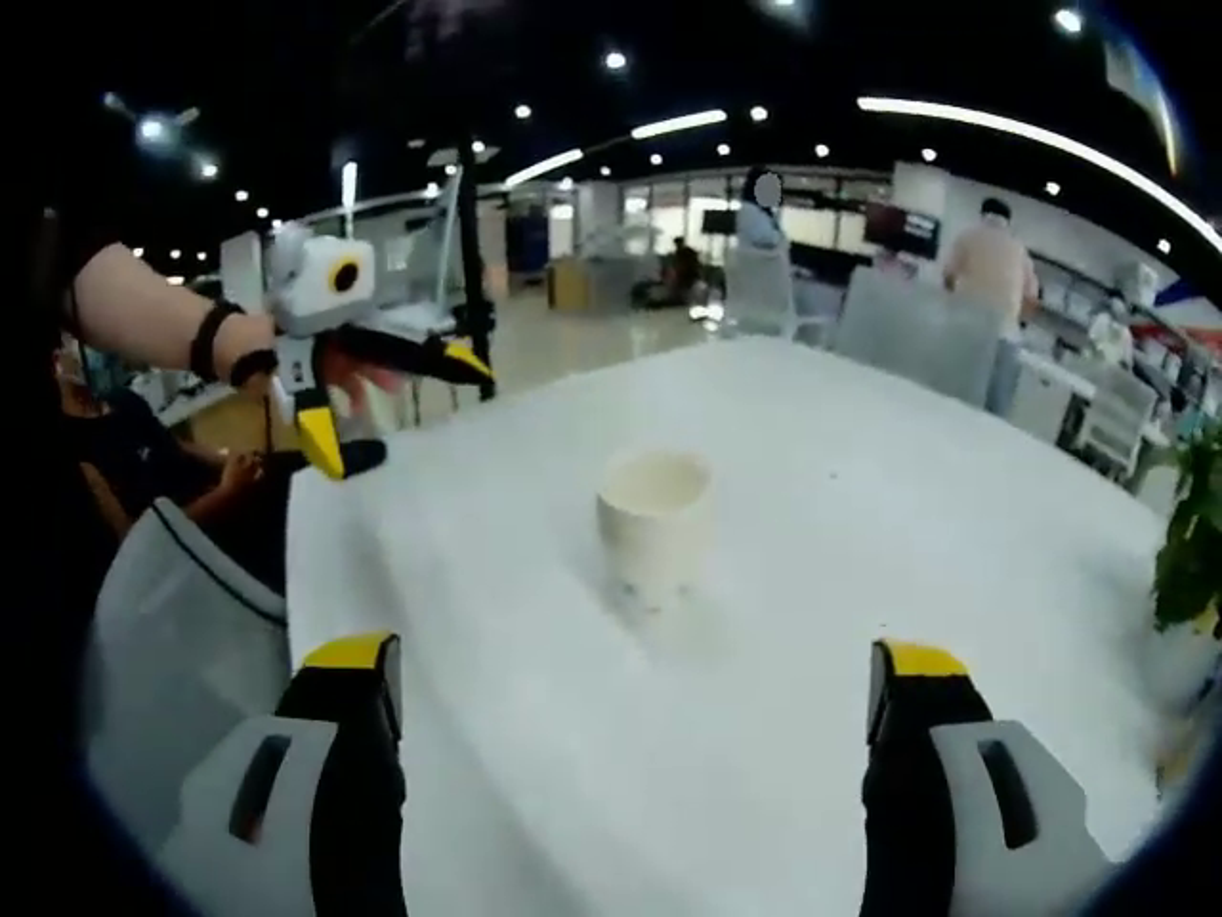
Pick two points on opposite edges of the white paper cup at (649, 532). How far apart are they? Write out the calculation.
Actual span: about 6.6 cm
Edge pixels: (600, 532), (709, 532)
Span in pixels = 709 - 600 = 109 px
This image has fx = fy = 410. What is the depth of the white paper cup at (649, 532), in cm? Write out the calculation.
Distance from the camera = focal length * actual span / span in pixels = 410 * 6.6 / 109 = 24.8 cm
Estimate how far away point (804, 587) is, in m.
0.31
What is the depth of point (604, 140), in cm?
405.7
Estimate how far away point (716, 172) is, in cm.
459.0
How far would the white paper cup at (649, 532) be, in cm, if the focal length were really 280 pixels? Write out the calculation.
Distance from the camera = focal length * actual span / span in pixels = 280 * 6.6 / 109 = 17.0 cm
